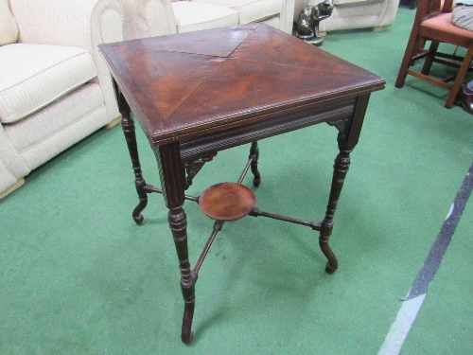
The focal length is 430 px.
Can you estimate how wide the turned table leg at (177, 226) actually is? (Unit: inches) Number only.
1.7
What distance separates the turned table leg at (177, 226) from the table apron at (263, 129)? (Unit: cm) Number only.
34.6
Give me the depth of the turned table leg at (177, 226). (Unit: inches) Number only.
45.9
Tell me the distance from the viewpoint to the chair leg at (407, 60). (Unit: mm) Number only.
2890
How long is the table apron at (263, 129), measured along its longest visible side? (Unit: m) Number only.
0.455
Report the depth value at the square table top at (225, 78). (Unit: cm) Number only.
119.4
